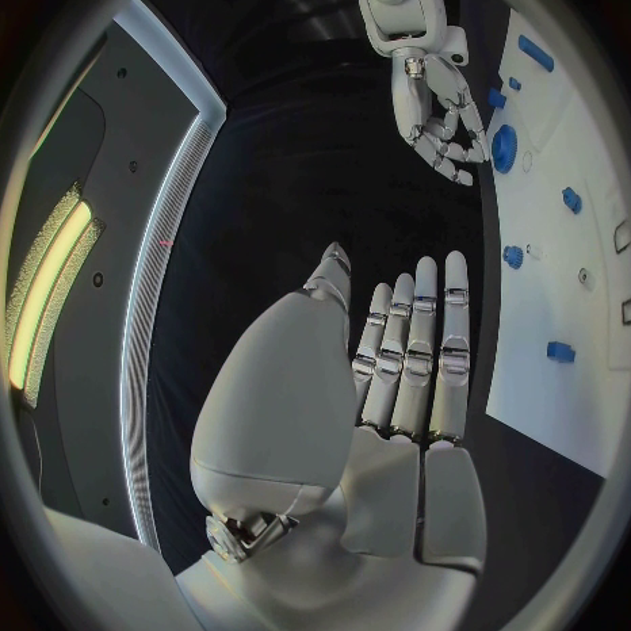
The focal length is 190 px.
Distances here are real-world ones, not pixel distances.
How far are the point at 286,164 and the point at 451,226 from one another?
76.3 cm

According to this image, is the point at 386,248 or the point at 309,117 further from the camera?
the point at 309,117

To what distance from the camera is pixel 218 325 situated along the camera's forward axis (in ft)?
2.55

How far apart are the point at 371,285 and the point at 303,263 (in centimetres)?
25.3

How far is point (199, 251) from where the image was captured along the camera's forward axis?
3.040 ft

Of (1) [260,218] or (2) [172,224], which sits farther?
(2) [172,224]

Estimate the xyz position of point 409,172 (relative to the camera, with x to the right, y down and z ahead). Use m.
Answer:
(0.350, -0.433, 0.558)

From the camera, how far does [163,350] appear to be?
36.52 inches

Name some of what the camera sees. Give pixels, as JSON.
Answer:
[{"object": "blue disc", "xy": [504, 148]}]

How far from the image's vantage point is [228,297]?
2.555ft

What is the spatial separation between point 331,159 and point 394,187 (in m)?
0.31

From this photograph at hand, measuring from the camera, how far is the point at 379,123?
2.110ft

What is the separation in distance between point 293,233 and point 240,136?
3.186 feet

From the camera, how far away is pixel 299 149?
2.560ft

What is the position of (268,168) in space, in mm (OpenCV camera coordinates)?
(-249, -616, 834)

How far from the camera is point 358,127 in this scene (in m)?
0.68

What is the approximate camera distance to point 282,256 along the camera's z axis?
703 mm
